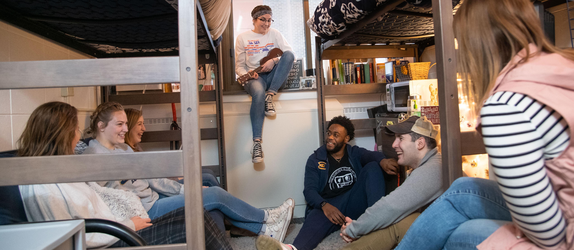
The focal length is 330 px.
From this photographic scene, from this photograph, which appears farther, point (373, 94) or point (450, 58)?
point (373, 94)

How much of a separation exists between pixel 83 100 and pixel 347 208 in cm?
179

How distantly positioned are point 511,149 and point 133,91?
8.05 ft

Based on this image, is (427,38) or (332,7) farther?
(427,38)

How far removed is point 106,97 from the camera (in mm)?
2348

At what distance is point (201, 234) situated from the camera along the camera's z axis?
0.81m

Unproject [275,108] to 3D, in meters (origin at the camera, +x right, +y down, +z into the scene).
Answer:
(-0.09, -0.13, 2.60)

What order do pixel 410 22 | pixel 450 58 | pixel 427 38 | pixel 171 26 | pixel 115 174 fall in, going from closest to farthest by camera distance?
pixel 115 174 → pixel 450 58 → pixel 171 26 → pixel 410 22 → pixel 427 38

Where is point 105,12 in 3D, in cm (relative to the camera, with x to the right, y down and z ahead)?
(-70, -43, 126)

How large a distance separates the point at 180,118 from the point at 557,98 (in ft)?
6.61

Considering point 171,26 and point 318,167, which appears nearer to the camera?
point 171,26

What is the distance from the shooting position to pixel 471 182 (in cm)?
92

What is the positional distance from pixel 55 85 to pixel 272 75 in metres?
1.86

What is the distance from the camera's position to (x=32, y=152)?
1.15 metres

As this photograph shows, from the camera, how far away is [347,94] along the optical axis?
2777 mm

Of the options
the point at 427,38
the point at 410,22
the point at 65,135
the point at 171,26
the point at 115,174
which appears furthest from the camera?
the point at 427,38

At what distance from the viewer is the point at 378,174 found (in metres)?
1.97

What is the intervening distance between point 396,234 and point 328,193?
0.71m

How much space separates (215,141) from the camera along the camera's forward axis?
252 centimetres

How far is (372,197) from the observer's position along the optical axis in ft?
6.21

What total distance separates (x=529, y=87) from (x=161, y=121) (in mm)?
2400

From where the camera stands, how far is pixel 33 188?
105 cm

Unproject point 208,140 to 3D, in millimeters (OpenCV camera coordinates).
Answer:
(-606, 116, 2510)
